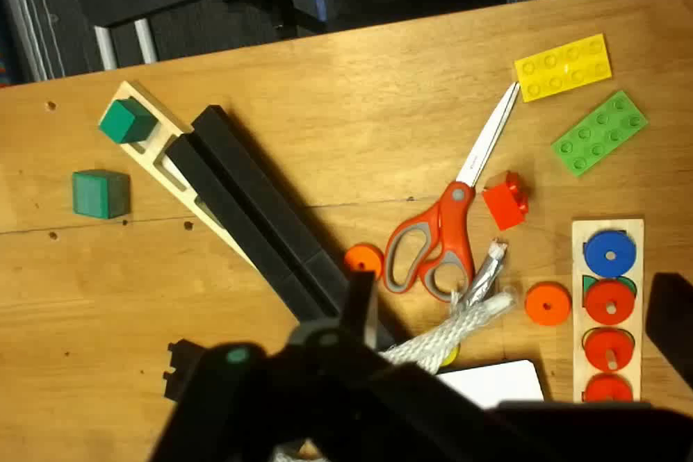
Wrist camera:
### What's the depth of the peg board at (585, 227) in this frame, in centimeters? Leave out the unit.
40.4

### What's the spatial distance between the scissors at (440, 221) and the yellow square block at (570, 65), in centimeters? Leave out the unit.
15.7

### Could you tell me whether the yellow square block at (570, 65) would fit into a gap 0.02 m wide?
No

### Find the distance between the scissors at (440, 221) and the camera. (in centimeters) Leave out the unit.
42.7

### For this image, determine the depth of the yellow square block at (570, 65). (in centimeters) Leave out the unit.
37.5

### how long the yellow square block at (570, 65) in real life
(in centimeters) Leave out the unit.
6.5

